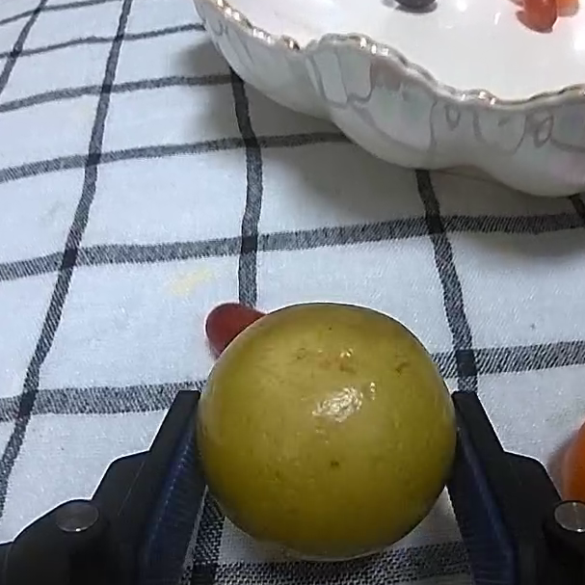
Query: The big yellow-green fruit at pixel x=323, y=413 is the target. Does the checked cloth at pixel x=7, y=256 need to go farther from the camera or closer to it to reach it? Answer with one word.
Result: Closer.
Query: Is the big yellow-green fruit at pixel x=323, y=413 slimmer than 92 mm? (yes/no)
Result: Yes.
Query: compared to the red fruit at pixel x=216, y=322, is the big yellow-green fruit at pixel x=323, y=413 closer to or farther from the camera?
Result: Closer.
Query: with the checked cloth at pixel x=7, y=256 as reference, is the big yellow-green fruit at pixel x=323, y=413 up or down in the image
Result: Down.
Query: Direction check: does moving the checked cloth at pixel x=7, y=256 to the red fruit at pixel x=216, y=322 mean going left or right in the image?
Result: Right.
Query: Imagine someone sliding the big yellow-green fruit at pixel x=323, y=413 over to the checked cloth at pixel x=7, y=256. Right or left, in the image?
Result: Left.
